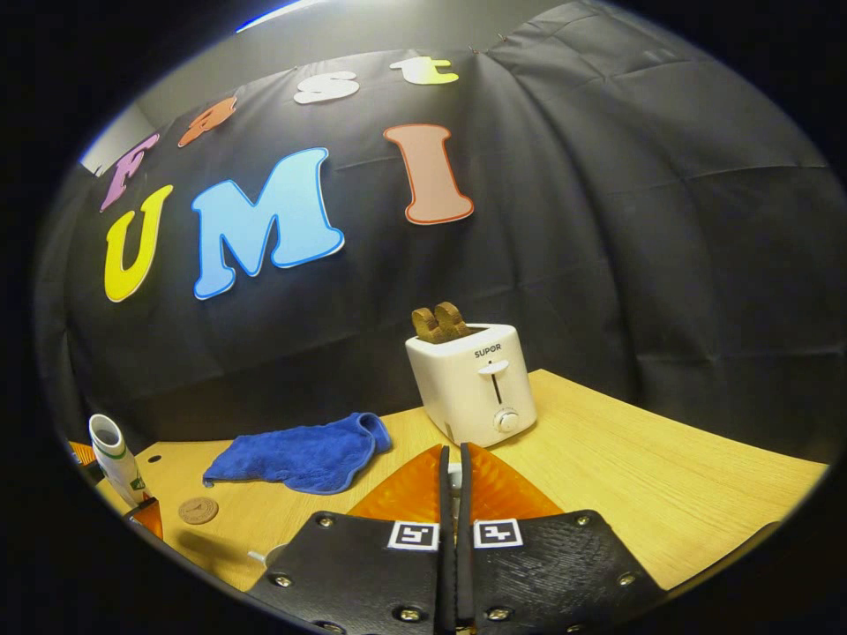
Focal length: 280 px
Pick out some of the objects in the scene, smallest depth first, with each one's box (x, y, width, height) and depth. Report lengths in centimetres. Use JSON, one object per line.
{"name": "white toaster", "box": [406, 324, 130, 123], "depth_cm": 31.6}
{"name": "blue cloth", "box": [203, 413, 189, 82], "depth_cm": 33.9}
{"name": "blue letter M", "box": [191, 147, 153, 153], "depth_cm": 45.7}

